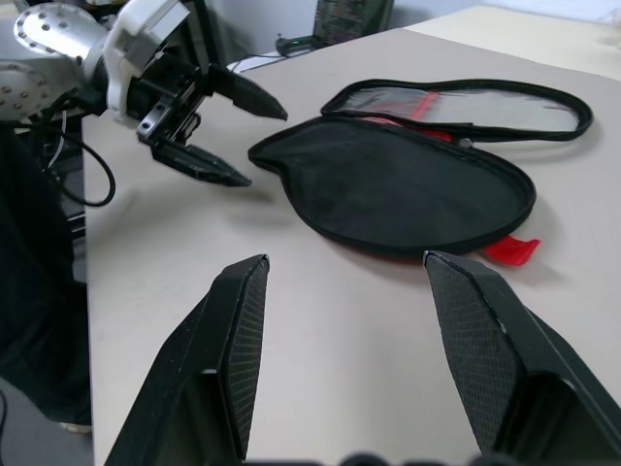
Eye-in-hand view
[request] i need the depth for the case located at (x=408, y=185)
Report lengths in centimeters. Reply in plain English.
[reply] Relative to the camera, the case located at (x=408, y=185) sits at a depth of 29.6 centimeters.
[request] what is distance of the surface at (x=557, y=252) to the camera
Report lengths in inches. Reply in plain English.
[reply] The estimated depth of the surface at (x=557, y=252) from the camera is 9.3 inches.
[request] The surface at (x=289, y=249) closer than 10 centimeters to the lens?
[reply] no
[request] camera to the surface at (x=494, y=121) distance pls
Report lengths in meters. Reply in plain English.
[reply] The surface at (x=494, y=121) lies at roughly 0.364 meters from the camera.
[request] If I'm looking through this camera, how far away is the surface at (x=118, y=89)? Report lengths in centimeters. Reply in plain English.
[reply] The z-distance from the camera to the surface at (x=118, y=89) is 26.2 centimeters.
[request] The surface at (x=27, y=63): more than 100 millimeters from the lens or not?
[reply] yes
